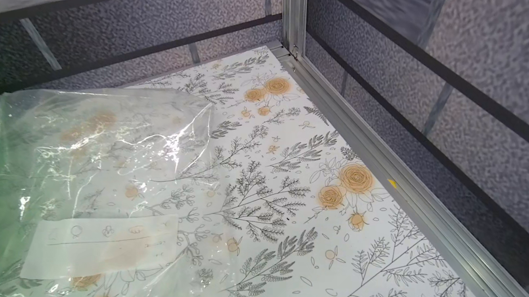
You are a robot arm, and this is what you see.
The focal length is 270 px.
Would cropping away the left half of this picture keep the white label at (75, 246) in view?

no

To slide the white label at (75, 246) away from the centre of the photo, which side of it should I push, left or right?

right

